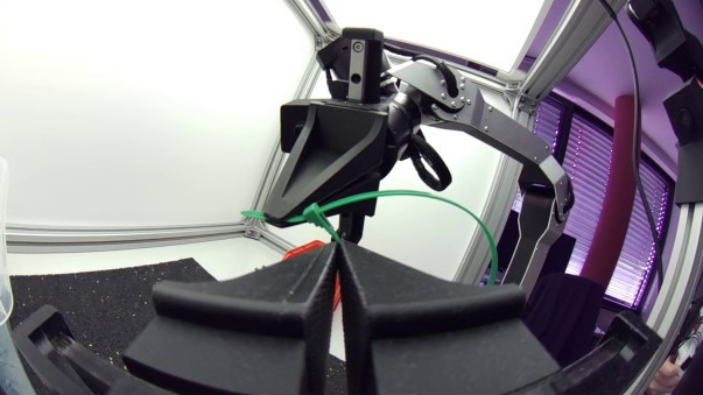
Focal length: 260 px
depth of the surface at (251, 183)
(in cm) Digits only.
86.2
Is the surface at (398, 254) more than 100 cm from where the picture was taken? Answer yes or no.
no
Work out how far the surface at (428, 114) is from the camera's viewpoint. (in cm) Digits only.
24.9
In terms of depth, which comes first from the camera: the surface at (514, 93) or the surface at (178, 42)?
surface at (178, 42)
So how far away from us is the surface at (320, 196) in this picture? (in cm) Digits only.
11.9
